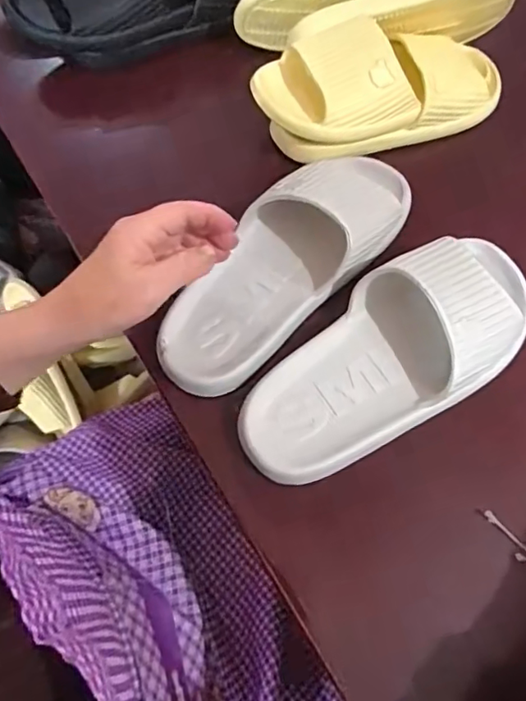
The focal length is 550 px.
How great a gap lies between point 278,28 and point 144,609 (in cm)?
54.1

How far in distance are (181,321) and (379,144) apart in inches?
10.26

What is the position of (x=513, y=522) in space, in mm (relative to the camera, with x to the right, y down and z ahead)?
(172, 115, 392)

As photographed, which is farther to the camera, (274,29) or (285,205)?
(274,29)

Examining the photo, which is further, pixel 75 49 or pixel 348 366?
pixel 75 49

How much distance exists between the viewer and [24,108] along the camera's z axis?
60.5 cm

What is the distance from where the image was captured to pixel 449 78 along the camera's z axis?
50.1 cm

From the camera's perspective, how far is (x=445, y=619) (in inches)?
14.92

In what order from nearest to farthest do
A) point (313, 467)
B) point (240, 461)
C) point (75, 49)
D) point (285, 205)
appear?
point (313, 467), point (240, 461), point (285, 205), point (75, 49)

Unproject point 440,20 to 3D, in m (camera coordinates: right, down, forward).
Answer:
(0.182, -0.338, 0.515)

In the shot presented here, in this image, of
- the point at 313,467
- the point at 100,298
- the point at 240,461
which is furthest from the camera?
the point at 240,461

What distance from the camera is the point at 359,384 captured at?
0.41 m

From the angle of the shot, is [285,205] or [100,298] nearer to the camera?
[100,298]

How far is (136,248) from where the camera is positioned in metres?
0.35

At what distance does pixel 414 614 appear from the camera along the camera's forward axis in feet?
1.26

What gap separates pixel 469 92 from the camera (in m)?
0.50

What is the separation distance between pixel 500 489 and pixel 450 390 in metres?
0.08

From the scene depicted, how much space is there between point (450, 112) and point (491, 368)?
26.5cm

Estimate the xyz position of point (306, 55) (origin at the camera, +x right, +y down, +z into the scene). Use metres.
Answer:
(0.040, -0.271, 0.468)

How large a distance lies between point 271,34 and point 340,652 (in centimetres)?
54.7

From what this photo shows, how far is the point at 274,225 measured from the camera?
18.90 inches

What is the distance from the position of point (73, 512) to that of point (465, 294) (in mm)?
392

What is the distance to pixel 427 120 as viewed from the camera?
0.50 meters
